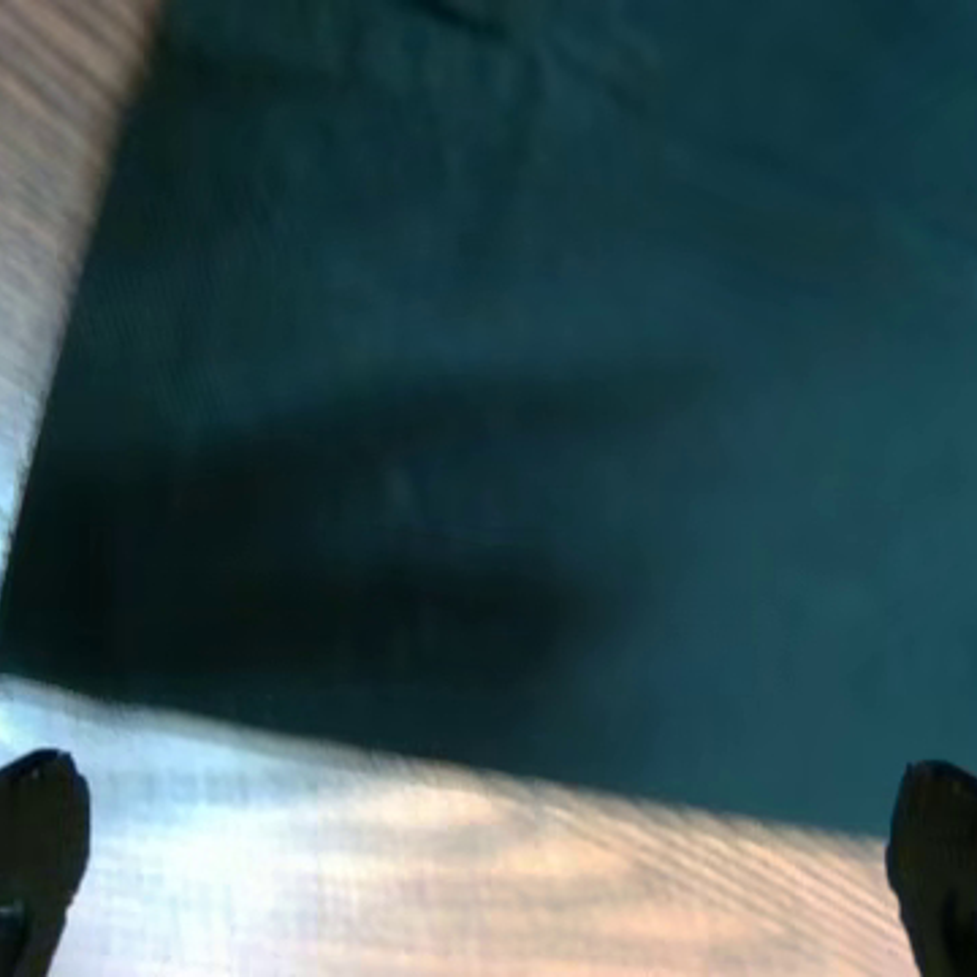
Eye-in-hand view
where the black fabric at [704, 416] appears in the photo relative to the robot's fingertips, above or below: Above.
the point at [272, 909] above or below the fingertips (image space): Below.
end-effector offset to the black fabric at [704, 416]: Right: 3.6 cm / up: 1.9 cm / forward: 6.6 cm.
